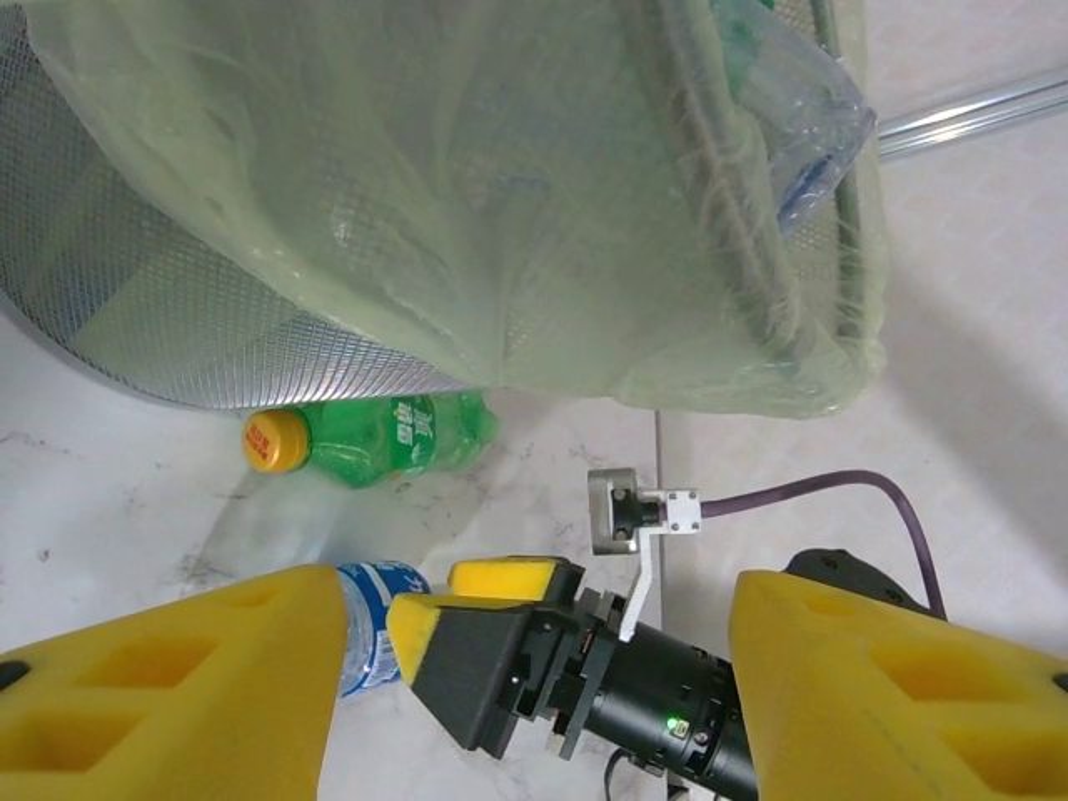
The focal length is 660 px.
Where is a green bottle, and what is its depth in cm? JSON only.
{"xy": [369, 441], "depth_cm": 33.9}
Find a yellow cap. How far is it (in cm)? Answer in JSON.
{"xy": [276, 434], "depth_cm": 30.3}
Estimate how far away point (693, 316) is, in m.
0.12
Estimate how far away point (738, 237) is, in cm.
10.7
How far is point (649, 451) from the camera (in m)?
0.77
